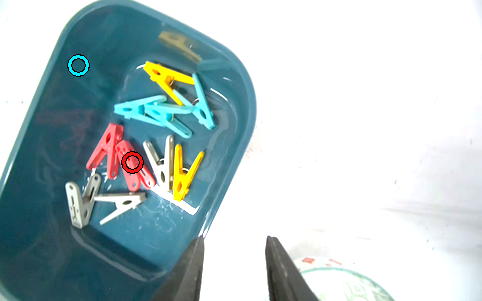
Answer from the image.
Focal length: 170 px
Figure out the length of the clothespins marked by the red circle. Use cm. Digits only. 5
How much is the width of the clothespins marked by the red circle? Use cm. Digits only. 2
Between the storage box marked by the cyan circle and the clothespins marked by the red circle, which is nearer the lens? storage box
